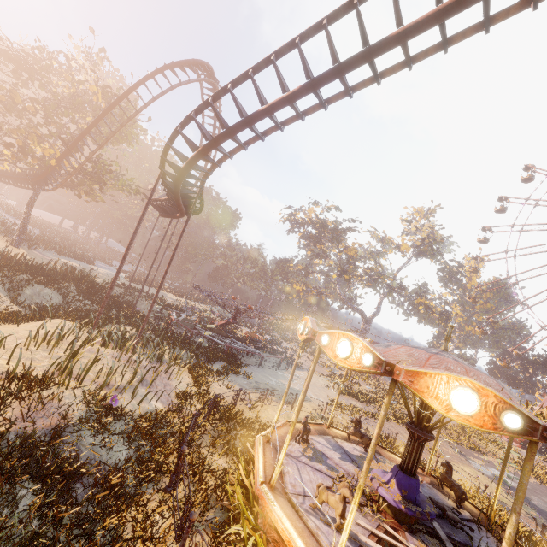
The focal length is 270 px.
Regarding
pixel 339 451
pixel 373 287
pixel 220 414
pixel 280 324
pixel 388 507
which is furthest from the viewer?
pixel 280 324

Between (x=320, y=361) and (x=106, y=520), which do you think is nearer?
(x=106, y=520)

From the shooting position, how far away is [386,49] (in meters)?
7.45

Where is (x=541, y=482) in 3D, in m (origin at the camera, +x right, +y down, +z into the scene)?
(20.39, 15.90, 20.81)

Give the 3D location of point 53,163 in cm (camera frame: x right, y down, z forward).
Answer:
(-1910, -953, 2373)

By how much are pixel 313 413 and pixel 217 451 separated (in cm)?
711

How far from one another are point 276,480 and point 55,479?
450 cm

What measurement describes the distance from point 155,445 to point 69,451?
279 centimetres

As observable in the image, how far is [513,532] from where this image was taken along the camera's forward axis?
12.3 feet

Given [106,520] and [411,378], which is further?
[106,520]

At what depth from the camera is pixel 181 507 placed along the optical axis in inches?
273

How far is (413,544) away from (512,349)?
41563mm

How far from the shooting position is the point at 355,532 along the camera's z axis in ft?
19.0

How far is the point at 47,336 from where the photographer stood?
11.2 metres

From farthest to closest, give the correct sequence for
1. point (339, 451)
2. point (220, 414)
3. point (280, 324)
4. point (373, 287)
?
point (280, 324), point (373, 287), point (220, 414), point (339, 451)

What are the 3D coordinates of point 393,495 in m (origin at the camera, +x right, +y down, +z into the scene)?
(3.00, 5.55, 6.84)

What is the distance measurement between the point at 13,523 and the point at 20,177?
3625 cm

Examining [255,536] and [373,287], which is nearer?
[255,536]

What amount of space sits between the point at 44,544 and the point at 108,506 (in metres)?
1.56

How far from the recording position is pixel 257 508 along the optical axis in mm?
5969

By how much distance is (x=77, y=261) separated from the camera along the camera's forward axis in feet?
123

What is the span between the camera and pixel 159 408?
1027 cm

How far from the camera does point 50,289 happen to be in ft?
60.0
